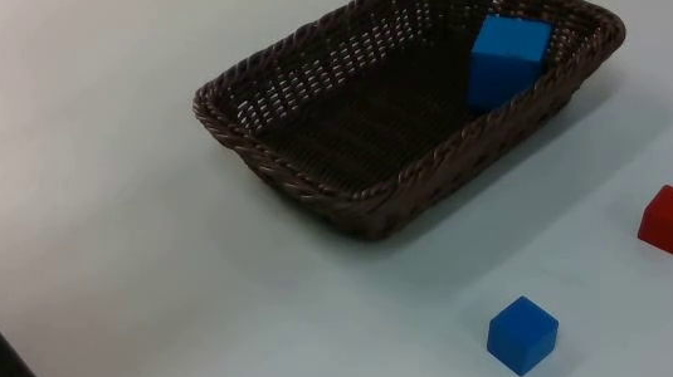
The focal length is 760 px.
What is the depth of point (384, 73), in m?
0.667
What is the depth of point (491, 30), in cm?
60.0
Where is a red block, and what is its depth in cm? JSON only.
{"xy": [671, 218], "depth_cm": 51.5}
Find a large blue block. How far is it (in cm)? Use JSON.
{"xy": [510, 60], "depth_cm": 58.0}
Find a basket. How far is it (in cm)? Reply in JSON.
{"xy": [315, 186], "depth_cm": 49.0}
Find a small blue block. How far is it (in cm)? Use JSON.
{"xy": [522, 334], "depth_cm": 45.8}
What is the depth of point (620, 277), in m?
0.520
